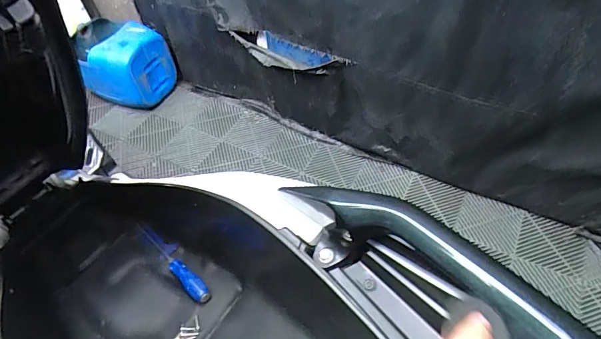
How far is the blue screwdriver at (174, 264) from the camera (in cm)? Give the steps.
Edges: (138, 224), (205, 303)
True size across the view: about 19.9 cm
Size in the image = sqrt((205 - 138)^2 + (303 - 224)^2) = 104 px
Focal length: about 390 px
Depth = focal length * true size / size in the image = 390 * 19.9 / 104 = 74.6 cm
